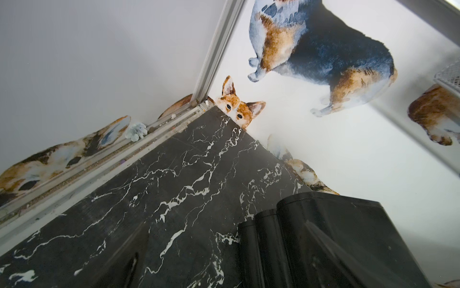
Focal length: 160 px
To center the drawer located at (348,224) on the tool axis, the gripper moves 146mm right and 80mm down.
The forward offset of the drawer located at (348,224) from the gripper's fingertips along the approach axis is 66mm.
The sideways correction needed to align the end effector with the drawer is 146mm right.
